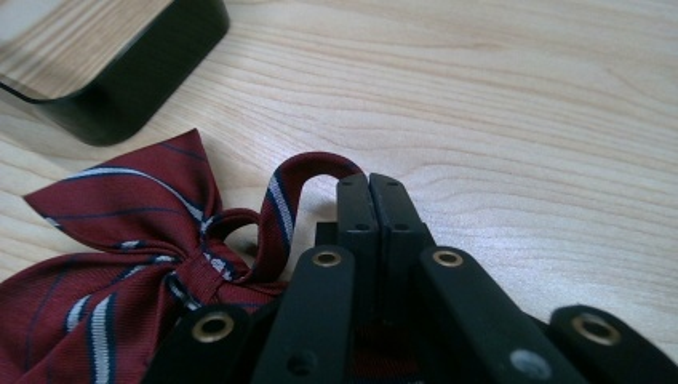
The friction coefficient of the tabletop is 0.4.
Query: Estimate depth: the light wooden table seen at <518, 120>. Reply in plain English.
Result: Roughly 13.9 cm.
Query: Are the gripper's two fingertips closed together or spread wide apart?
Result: The two fingertips are closed together.
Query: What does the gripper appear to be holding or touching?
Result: A loop of striped fabric from a bow
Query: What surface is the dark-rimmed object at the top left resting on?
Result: It is resting on a light wood-grain surface.
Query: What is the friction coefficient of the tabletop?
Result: The tabletop's friction coefficient is 0.4.
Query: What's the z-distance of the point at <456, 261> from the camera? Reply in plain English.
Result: The camera is 7.2 cm from the point at <456, 261>.
